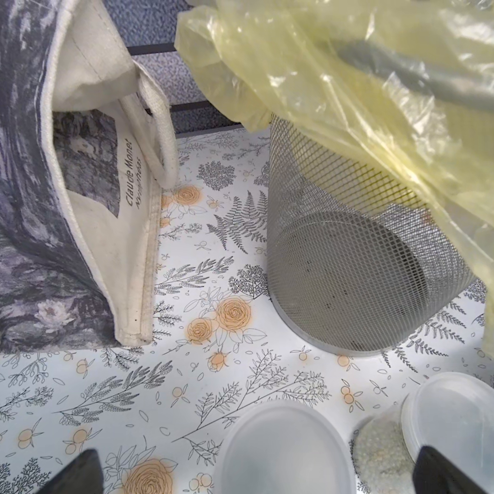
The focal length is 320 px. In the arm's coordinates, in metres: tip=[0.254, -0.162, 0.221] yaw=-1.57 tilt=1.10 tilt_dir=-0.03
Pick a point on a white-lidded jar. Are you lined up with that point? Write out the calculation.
White-lidded jar: at (286, 480)
Going straight down, the gripper lands at: (249, 475)
Gap right in the image ≈ 0.014 m
Gap up in the image ≈ -0.001 m
Image right, in the arm's axes = (cos(yaw), sin(yaw)) = (cos(-1.57), sin(-1.57)) = (0.001, -1.000)
Image up, in the arm's axes = (-sin(yaw), cos(yaw)) = (1.000, 0.001)
Move = gap right × image right + gap up × image up = 0.014 × (0.001, -1.000) + (-0.001) × (1.000, 0.001) = (-0.001, -0.014) m
New position = tip + move = (0.254, -0.162) + (-0.001, -0.014) = (0.253, -0.176) m
Distance to move = √((-0.001)² + (-0.014)²) = 0.014 m
Lined up (within 0.02 m)? 0.014 < 0.02, so yes
